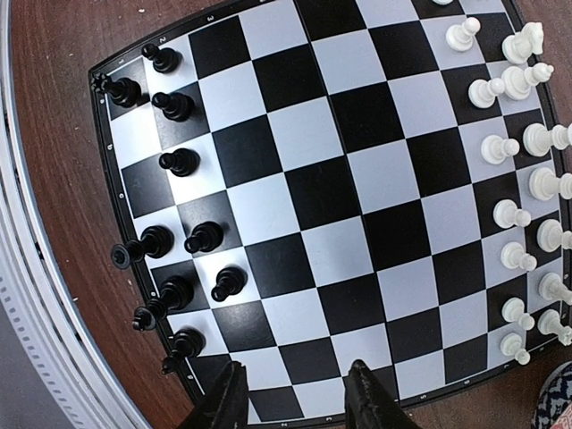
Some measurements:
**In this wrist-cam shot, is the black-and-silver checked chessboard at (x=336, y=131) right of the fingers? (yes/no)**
Yes

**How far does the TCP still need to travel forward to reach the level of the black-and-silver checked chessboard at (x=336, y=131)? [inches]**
3.5 in

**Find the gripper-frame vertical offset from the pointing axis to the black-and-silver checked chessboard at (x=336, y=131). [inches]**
2.5 in up

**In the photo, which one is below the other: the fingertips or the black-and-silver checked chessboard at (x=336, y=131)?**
The fingertips

